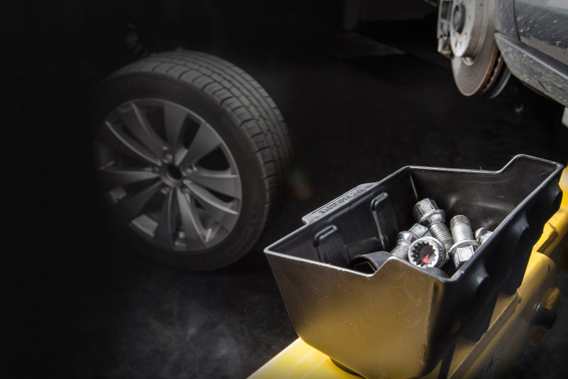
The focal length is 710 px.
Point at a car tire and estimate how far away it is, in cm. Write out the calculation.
Pixel: (187, 159)
Endpoints: (160, 55), (219, 267)
Size in the image = √((219 - 160)² + (267 - 55)²) = 220 px
Real size ≈ 62.5 cm
Distance from the camera = focal length · real size / size in the image = 710 · 62.5 / 220 = 201.7 cm
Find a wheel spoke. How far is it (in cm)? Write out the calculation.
Pixel: (126, 144)
Endpoints: (101, 130), (159, 164)
Size in the image = √((159 - 101)² + (164 - 130)²) = 67 px
Real size ≈ 19.5 cm
Distance from the camera = focal length · real size / size in the image = 710 · 19.5 / 67 = 206.6 cm
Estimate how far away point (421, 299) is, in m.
1.220
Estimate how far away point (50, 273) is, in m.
2.179
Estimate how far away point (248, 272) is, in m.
2.182
